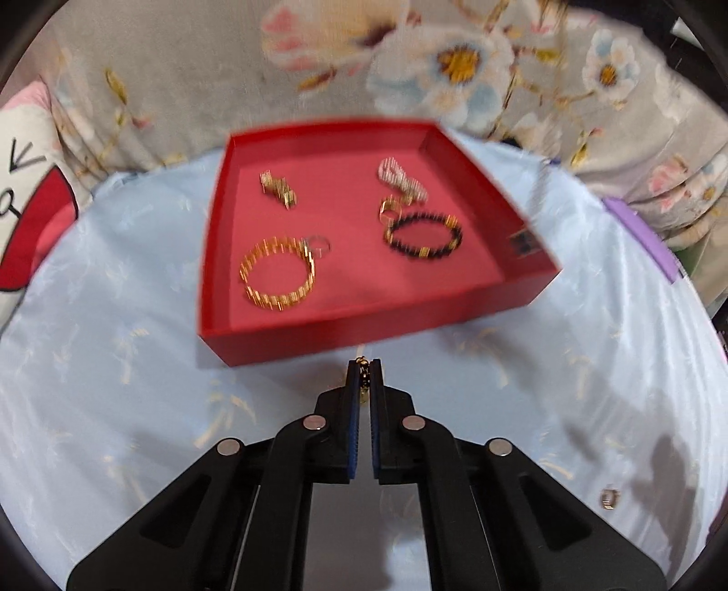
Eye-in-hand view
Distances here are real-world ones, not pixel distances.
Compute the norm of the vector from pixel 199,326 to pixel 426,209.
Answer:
Approx. 22.5 cm
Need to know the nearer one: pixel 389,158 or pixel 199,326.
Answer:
Pixel 199,326
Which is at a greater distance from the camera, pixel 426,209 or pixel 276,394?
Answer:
Pixel 426,209
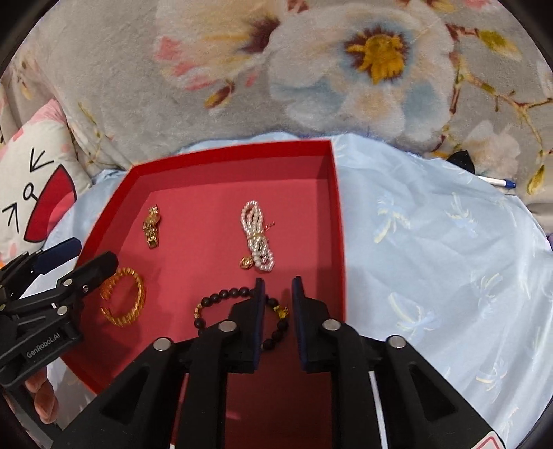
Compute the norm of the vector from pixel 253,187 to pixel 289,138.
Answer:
Approx. 9.4 cm
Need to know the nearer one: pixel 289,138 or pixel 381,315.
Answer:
Pixel 381,315
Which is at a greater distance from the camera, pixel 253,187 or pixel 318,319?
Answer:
Pixel 253,187
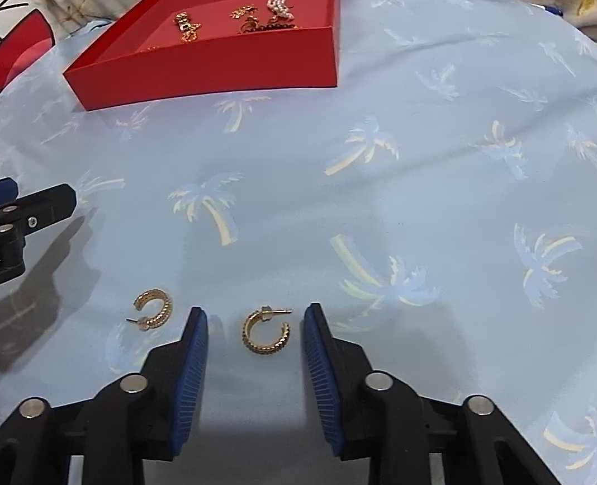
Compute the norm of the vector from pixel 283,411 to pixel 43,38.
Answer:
Approx. 69.0 cm
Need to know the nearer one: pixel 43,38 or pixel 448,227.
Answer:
Pixel 448,227
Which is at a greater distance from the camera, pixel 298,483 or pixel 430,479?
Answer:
Pixel 298,483
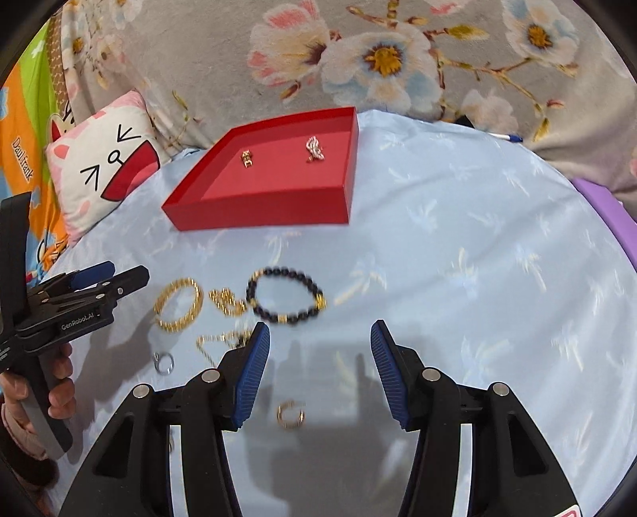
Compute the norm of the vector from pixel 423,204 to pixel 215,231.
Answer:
Approx. 25.1 cm
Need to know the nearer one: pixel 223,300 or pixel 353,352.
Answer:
Pixel 353,352
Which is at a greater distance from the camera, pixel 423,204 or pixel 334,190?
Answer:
Pixel 423,204
